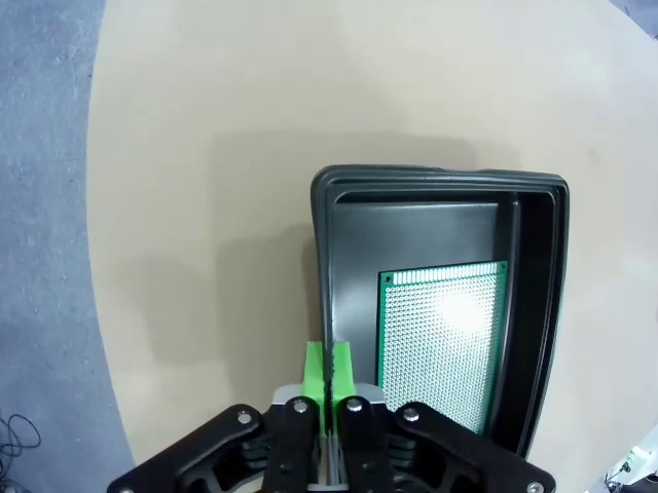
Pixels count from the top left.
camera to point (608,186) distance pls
24.1 centimeters
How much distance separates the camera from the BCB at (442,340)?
17.7 centimeters
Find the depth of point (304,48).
15.5 centimeters
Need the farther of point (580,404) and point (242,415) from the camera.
Point (580,404)
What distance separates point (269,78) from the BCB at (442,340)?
15.0 centimeters
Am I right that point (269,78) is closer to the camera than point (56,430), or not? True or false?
True
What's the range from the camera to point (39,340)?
84.3 centimeters
